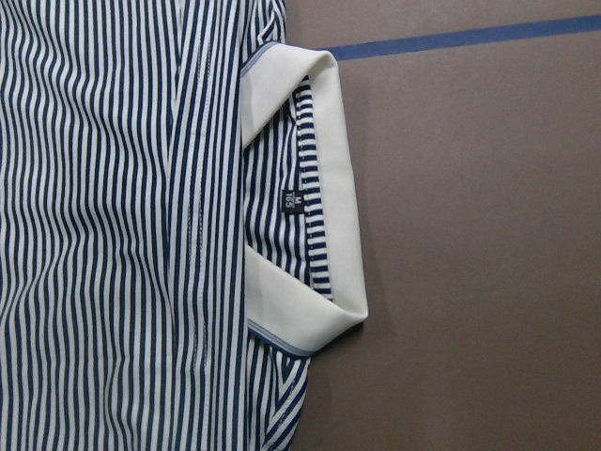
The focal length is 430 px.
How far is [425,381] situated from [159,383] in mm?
153

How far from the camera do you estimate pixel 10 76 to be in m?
0.292

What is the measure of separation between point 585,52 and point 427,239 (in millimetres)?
147

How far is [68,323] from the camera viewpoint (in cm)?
26.3

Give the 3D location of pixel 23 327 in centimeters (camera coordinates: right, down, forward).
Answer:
(-17.0, 6.3, 26.5)

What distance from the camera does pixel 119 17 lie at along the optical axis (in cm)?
29.1

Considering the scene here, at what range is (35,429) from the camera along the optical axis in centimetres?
25.6

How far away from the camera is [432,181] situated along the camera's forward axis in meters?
0.256

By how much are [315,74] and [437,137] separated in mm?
82

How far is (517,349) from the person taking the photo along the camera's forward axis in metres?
0.239

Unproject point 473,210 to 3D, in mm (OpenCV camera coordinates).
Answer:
(100, -8, 252)

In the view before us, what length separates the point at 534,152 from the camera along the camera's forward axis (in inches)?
9.95

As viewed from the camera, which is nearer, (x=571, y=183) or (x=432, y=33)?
(x=571, y=183)

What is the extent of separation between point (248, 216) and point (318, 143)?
0.200 feet

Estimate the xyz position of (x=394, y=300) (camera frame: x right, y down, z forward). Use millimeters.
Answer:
(53, 44, 249)

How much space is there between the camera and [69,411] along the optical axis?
25.7 centimetres

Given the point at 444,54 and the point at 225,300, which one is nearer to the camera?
the point at 225,300

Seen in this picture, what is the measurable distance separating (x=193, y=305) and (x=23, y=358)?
113 millimetres

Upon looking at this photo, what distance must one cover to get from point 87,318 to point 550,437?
271mm

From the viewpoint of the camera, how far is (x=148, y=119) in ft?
0.896

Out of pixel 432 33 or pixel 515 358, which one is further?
pixel 432 33
